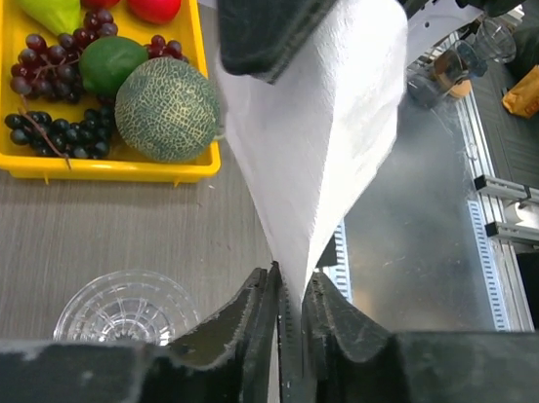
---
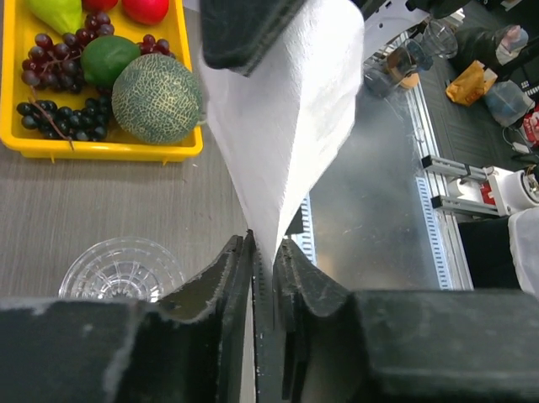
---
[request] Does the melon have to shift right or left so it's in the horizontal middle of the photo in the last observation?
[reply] right
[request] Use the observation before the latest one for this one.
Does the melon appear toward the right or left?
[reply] left
